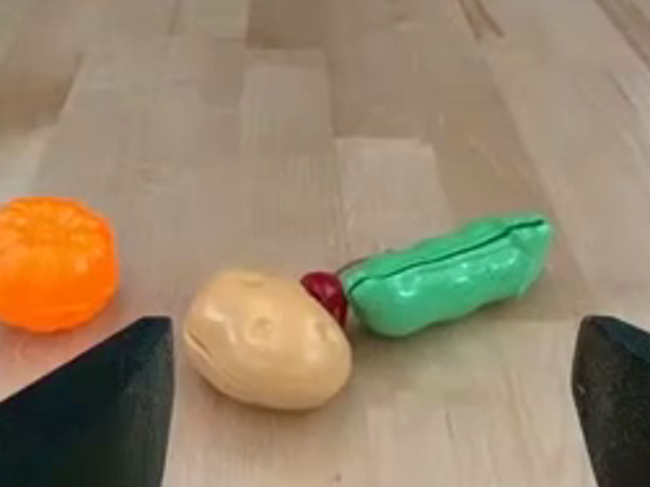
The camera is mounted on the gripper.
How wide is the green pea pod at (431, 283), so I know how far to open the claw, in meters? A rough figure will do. Around 0.03 m, I'd say.
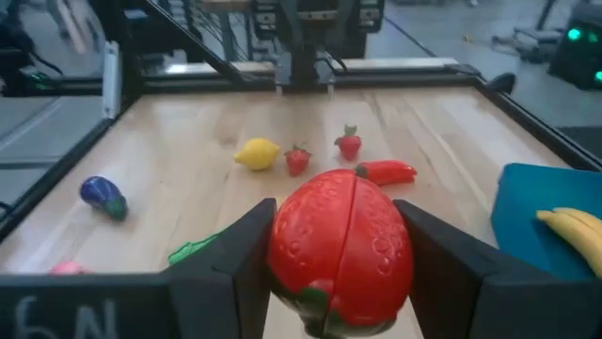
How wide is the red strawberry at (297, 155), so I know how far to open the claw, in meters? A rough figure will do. Around 0.03 m, I'd say.
